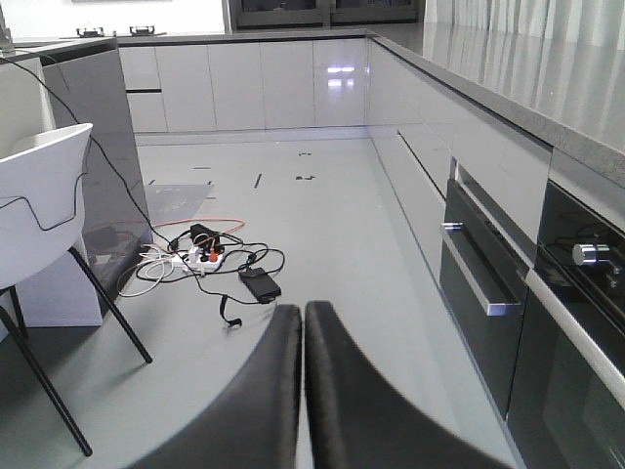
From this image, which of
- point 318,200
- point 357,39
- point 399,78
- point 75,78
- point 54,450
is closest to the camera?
point 54,450

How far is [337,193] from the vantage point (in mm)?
2775

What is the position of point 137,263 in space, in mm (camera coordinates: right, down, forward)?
(-717, 215, 2111)

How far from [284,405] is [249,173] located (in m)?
3.14

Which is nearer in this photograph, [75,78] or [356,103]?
[75,78]

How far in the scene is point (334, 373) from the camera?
3.28 inches

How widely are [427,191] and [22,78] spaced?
4.445 feet

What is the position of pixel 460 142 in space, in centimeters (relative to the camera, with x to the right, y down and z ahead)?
(42.7, -19.3, 129.8)

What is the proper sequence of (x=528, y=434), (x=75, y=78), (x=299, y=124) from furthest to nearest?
(x=299, y=124) → (x=75, y=78) → (x=528, y=434)

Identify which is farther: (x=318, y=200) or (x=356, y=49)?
(x=356, y=49)

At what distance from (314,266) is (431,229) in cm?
51.7

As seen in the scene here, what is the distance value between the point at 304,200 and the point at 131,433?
163.3cm

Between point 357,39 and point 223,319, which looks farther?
point 357,39

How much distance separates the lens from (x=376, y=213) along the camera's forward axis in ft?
8.20

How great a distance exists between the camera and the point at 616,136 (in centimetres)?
67.8

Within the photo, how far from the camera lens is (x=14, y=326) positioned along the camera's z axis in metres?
1.15

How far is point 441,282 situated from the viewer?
165.0 cm

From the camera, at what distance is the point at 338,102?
12.290 ft

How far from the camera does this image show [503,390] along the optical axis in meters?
1.13

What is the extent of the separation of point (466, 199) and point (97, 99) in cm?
129.9

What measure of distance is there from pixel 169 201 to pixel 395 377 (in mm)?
1802

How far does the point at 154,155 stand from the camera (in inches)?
143.57

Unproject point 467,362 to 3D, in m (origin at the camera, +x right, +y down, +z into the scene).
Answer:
(0.493, 0.443, 1.444)
